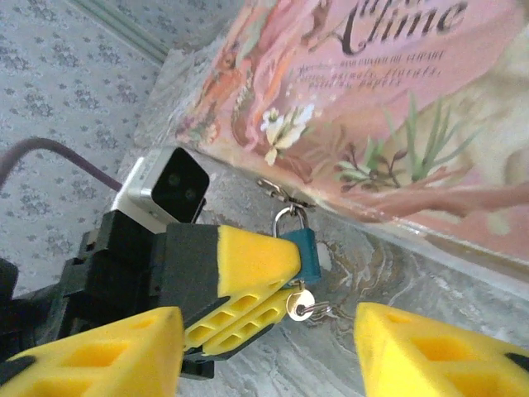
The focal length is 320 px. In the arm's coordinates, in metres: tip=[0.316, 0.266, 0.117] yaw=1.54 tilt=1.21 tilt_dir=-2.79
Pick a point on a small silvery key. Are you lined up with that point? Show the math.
Small silvery key: at (298, 305)
Where the gripper would land if it went straight down: (302, 329)
Offset right in the image ≈ -0.033 m
Offset up in the image ≈ 0.023 m
Image right, in the arm's axes = (cos(yaw), sin(yaw)) = (cos(1.54), sin(1.54)) = (0.031, 1.000)
Image up, in the arm's axes = (-sin(yaw), cos(yaw)) = (-1.000, 0.031)
Move = offset right · image right + offset up · image up = -0.033 · (0.031, 1.000) + 0.023 · (-1.000, 0.031) = (-0.024, -0.032) m
Goal = tip + move = (0.316, 0.266) + (-0.024, -0.032) = (0.292, 0.234) m
Distance to move = √((-0.024)² + (-0.032)²) = 0.040 m
Lined up (within 0.02 m)? 0.040 ≥ 0.02, so no
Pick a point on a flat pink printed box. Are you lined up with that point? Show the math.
Flat pink printed box: at (397, 116)
Where the gripper would land if it went straight down: (302, 329)
Offset right in the image ≈ 0.048 m
Offset up in the image ≈ 0.059 m
Image right, in the arm's axes = (cos(yaw), sin(yaw)) = (cos(1.54), sin(1.54)) = (0.031, 1.000)
Image up, in the arm's axes = (-sin(yaw), cos(yaw)) = (-1.000, 0.031)
Move = offset right · image right + offset up · image up = 0.048 · (0.031, 1.000) + 0.059 · (-1.000, 0.031) = (-0.058, 0.050) m
Goal = tip + move = (0.316, 0.266) + (-0.058, 0.050) = (0.258, 0.316) m
Distance to move = √((-0.058)² + 0.050²) = 0.077 m
Lined up (within 0.02 m)? 0.077 ≥ 0.02, so no
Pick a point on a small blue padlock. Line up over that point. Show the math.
Small blue padlock: at (307, 251)
Where the gripper would land if it went straight down: (302, 329)
Offset right in the image ≈ -0.018 m
Offset up in the image ≈ 0.043 m
Image right, in the arm's axes = (cos(yaw), sin(yaw)) = (cos(1.54), sin(1.54)) = (0.031, 1.000)
Image up, in the arm's axes = (-sin(yaw), cos(yaw)) = (-1.000, 0.031)
Move = offset right · image right + offset up · image up = -0.018 · (0.031, 1.000) + 0.043 · (-1.000, 0.031) = (-0.044, -0.017) m
Goal = tip + move = (0.316, 0.266) + (-0.044, -0.017) = (0.272, 0.249) m
Distance to move = √((-0.044)² + (-0.017)²) = 0.047 m
Already lined up (within 0.02 m)? 0.047 ≥ 0.02, so no
